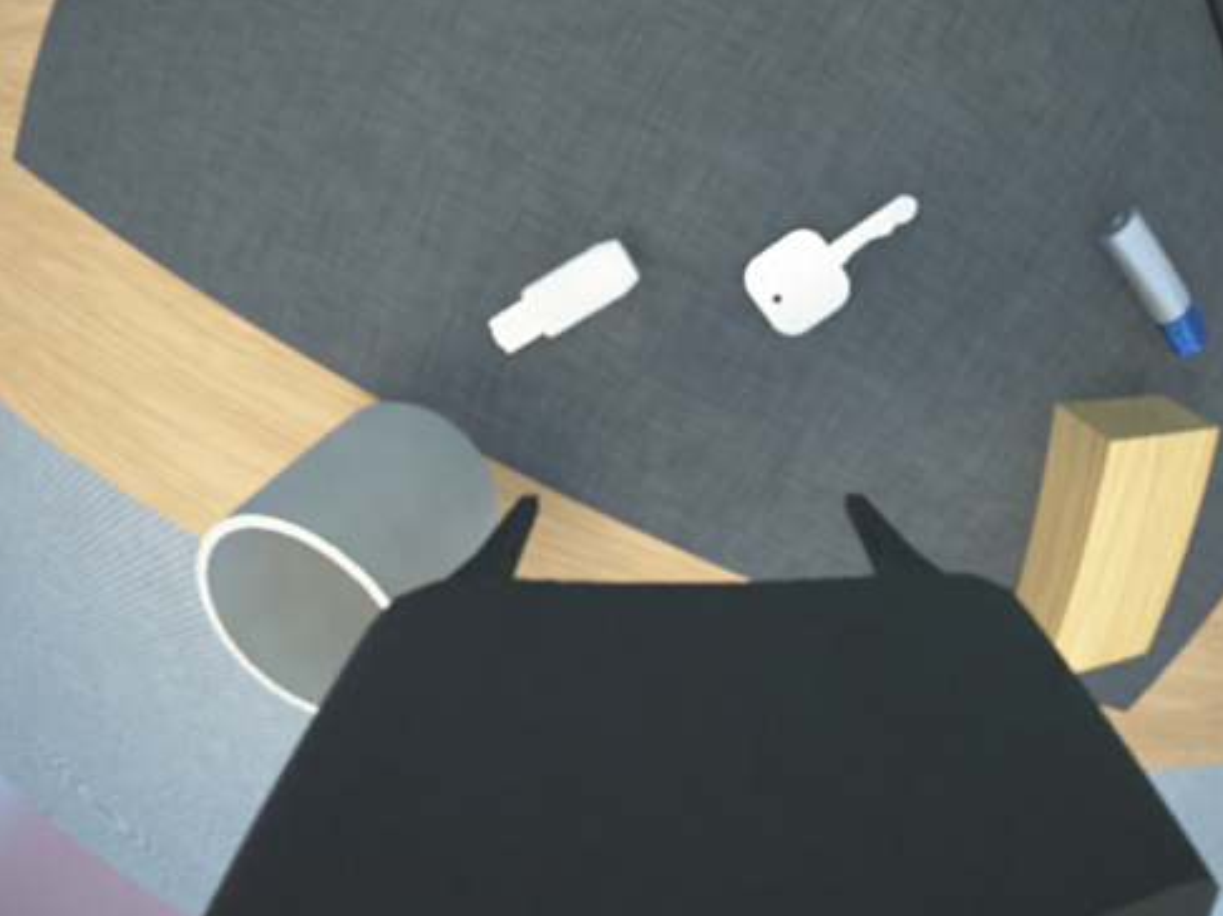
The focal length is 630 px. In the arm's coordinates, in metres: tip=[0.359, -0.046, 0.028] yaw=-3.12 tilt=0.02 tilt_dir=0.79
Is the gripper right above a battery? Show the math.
Battery: at (1153, 278)
Spot straight below the gripper: (691, 422)
Error right in the picture: about 0.164 m
Error up in the picture: about 0.060 m
Picture right, in the arm's axes = (cos(yaw), sin(yaw)) = (cos(-3.12), sin(-3.12)) = (-1.000, -0.022)
Picture up, in the arm's axes = (-sin(yaw), cos(yaw)) = (0.022, -1.000)
Move = error right * picture right + error up * picture up = 0.164 * (-1.000, -0.022) + 0.060 * (0.022, -1.000) = (-0.163, -0.064) m
Target = tip + move = (0.359, -0.046) + (-0.163, -0.064) = (0.196, -0.110) m
Distance to move = sqrt((-0.163)^2 + (-0.064)^2) = 0.175 m
Lined up (within 0.02 m)? 0.175 >= 0.02, so no
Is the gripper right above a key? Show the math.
Key: at (814, 270)
Spot straight below the gripper: (691, 422)
Error right in the picture: about 0.038 m
Error up in the picture: about 0.053 m
Picture right, in the arm's axes = (cos(yaw), sin(yaw)) = (cos(-3.12), sin(-3.12)) = (-1.000, -0.022)
Picture up, in the arm's axes = (-sin(yaw), cos(yaw)) = (0.022, -1.000)
Move = error right * picture right + error up * picture up = 0.038 * (-1.000, -0.022) + 0.053 * (0.022, -1.000) = (-0.037, -0.054) m
Target = tip + move = (0.359, -0.046) + (-0.037, -0.054) = (0.322, -0.100) m
Distance to move = sqrt((-0.037)^2 + (-0.054)^2) = 0.065 m
Lined up (within 0.02 m)? 0.065 >= 0.02, so no
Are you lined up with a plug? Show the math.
Plug: at (567, 295)
Spot straight below the gripper: (691, 422)
Error right in the picture: about -0.039 m
Error up in the picture: about 0.046 m
Picture right, in the arm's axes = (cos(yaw), sin(yaw)) = (cos(-3.12), sin(-3.12)) = (-1.000, -0.022)
Picture up, in the arm's axes = (-sin(yaw), cos(yaw)) = (0.022, -1.000)
Move = error right * picture right + error up * picture up = -0.039 * (-1.000, -0.022) + 0.046 * (0.022, -1.000) = (0.040, -0.045) m
Target = tip + move = (0.359, -0.046) + (0.040, -0.045) = (0.399, -0.091) m
Distance to move = sqrt(0.040^2 + (-0.045)^2) = 0.060 m
Lined up (within 0.02 m)? 0.060 >= 0.02, so no
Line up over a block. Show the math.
Block: at (1113, 522)
Spot straight below the gripper: (691, 422)
Error right in the picture: about 0.152 m
Error up in the picture: about -0.024 m
Picture right, in the arm's axes = (cos(yaw), sin(yaw)) = (cos(-3.12), sin(-3.12)) = (-1.000, -0.022)
Picture up, in the arm's axes = (-sin(yaw), cos(yaw)) = (0.022, -1.000)
Move = error right * picture right + error up * picture up = 0.152 * (-1.000, -0.022) + (-0.024) * (0.022, -1.000) = (-0.153, 0.021) m
Target = tip + move = (0.359, -0.046) + (-0.153, 0.021) = (0.206, -0.025) m
Distance to move = sqrt((-0.153)^2 + 0.021^2) = 0.154 m
Already lined up (within 0.02 m)? 0.154 >= 0.02, so no
